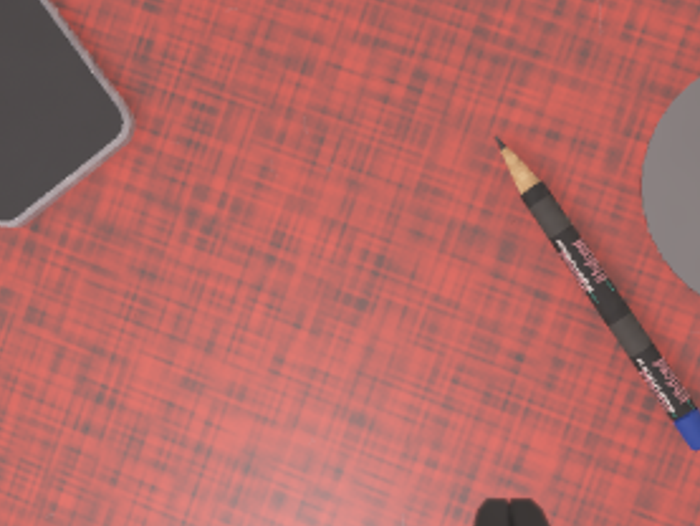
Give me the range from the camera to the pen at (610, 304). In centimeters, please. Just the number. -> 34.5
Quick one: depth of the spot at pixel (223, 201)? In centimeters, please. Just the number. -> 38.3
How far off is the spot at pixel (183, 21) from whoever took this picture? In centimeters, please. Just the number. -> 38.8
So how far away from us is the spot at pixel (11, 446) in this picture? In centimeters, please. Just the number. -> 39.7
